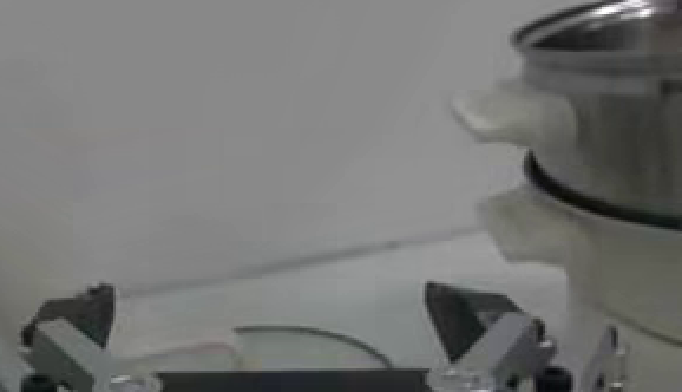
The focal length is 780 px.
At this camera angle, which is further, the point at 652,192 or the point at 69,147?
the point at 69,147

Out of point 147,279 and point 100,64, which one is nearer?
point 100,64

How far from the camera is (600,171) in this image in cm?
35.5

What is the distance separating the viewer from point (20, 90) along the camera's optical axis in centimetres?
70.8

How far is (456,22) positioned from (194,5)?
0.24 m

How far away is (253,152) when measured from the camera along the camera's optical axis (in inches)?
29.45

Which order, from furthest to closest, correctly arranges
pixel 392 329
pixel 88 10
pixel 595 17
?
1. pixel 88 10
2. pixel 392 329
3. pixel 595 17

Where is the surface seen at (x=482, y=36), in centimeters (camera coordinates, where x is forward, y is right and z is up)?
(73.6, 12.9, 14.9)

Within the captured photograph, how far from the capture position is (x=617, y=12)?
1.643 feet

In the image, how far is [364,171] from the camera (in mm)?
764

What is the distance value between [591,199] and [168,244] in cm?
49.2

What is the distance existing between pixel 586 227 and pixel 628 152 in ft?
0.15

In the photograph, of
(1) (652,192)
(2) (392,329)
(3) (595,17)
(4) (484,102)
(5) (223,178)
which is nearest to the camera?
(1) (652,192)

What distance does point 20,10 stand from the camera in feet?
2.25

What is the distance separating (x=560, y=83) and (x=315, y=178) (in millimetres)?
426

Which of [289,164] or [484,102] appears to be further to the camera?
[289,164]

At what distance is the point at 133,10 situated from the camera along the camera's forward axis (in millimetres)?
698

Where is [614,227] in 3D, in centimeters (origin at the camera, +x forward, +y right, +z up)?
(35.1, 11.4, -1.2)

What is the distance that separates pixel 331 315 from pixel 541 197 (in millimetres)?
305

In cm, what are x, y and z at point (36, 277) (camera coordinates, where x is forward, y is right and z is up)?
(76.2, -30.9, -8.3)

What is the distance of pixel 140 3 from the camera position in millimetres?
697

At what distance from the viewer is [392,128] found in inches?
29.68

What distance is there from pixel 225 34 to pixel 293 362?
0.31 metres
